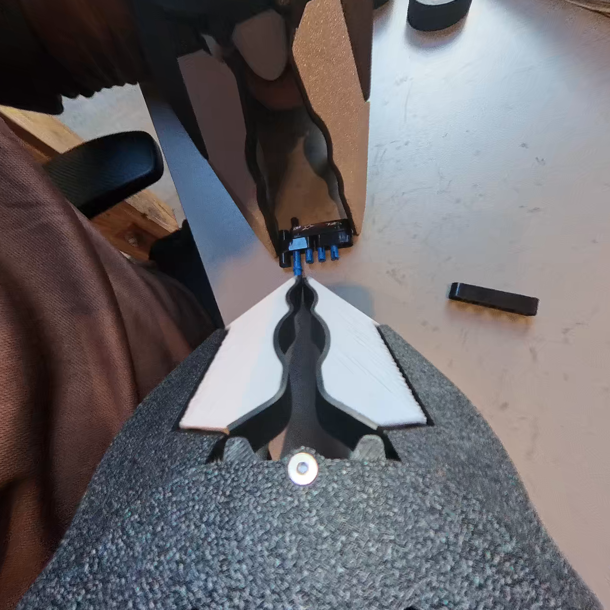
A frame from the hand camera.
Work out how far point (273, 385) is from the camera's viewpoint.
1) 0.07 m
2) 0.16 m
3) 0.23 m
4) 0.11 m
1
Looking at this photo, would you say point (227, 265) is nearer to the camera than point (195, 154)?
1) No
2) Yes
2
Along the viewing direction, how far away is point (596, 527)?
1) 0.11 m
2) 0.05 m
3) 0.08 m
1
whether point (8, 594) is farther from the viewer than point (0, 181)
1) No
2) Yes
1
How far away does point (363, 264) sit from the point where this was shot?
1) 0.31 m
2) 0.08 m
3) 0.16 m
3
